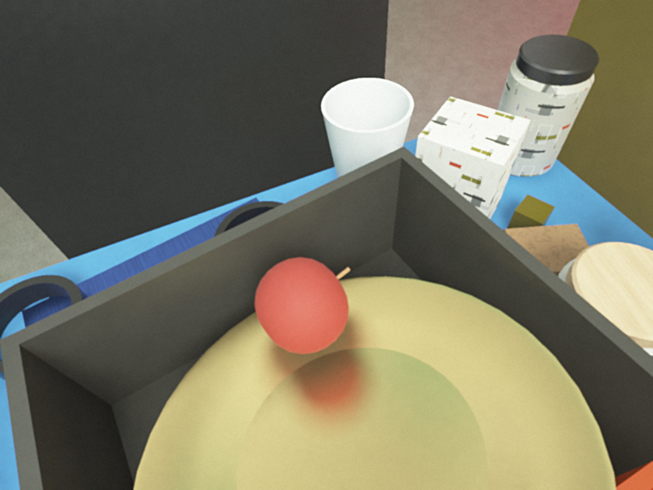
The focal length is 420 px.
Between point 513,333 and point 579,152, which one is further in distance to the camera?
point 579,152

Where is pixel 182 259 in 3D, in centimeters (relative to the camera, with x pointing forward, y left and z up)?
(27.8, 9.5, -0.9)

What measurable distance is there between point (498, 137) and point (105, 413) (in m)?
0.38

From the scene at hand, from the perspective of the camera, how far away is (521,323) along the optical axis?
0.949 ft

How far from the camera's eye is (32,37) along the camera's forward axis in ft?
1.80

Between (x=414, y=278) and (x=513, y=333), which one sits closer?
(x=513, y=333)

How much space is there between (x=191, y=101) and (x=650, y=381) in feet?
2.27

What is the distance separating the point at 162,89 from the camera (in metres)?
0.66

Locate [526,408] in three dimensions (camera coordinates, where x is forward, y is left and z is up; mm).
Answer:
(221, -105, -86)

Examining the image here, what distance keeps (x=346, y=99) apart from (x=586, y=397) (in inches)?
12.99

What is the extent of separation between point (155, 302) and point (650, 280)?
12.74 inches

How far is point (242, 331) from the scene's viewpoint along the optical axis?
0.982 feet

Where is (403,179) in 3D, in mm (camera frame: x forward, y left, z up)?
(338, -62, 53)

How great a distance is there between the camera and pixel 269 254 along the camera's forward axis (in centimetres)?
31.8

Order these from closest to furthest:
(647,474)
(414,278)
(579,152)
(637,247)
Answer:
(647,474) < (637,247) < (414,278) < (579,152)

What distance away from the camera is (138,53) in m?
0.61

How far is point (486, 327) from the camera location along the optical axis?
0.26 m

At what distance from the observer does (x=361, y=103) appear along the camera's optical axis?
17.35 inches

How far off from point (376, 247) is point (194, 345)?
0.18m

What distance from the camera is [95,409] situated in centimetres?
30.4

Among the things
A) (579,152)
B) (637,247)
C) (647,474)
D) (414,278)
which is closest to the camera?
(647,474)

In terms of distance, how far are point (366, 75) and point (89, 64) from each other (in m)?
0.47

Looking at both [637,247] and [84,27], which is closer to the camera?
[637,247]
